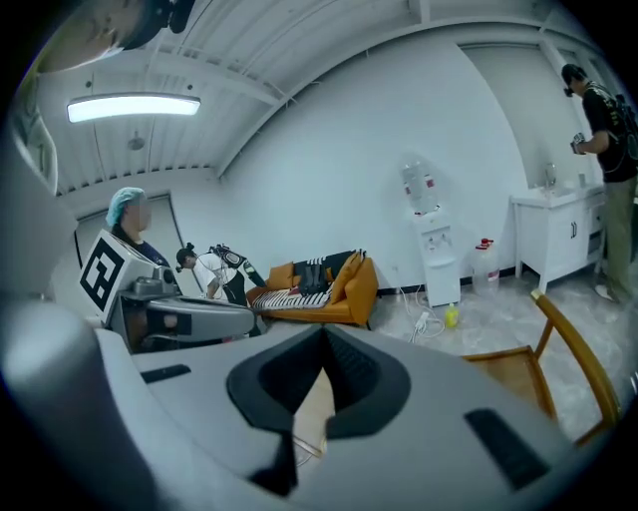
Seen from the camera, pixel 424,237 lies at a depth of 106 centimetres.
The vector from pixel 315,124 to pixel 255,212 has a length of 163 centimetres.
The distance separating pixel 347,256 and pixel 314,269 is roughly 44 centimetres.
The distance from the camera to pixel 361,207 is 153 centimetres.
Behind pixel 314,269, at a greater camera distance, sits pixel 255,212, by 52 centimetres.
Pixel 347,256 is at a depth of 174 centimetres.
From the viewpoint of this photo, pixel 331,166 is 153 centimetres away.
